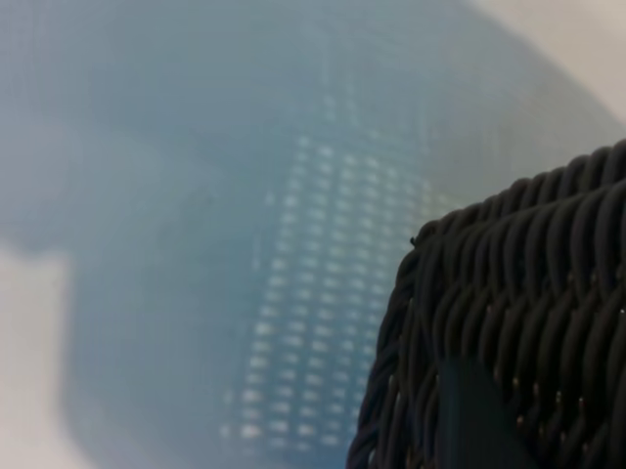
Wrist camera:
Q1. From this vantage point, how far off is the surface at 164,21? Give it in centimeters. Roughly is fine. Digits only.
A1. 23

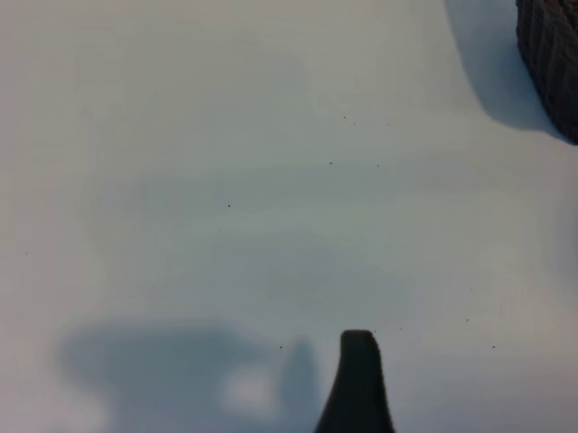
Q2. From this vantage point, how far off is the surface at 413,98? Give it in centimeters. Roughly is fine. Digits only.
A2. 45

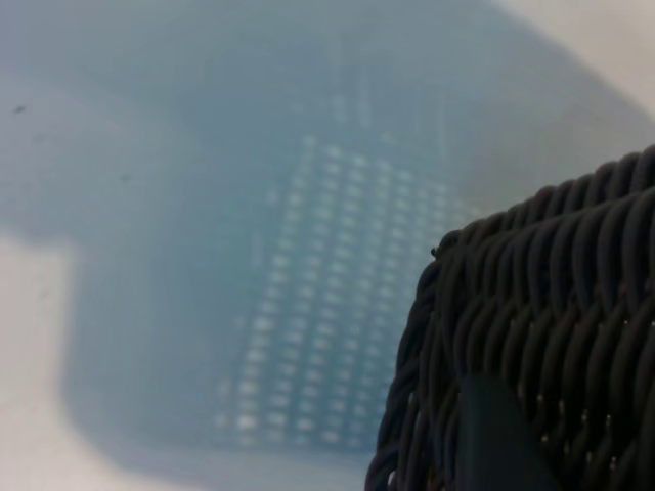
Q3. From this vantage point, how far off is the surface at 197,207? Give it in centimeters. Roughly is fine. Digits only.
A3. 24

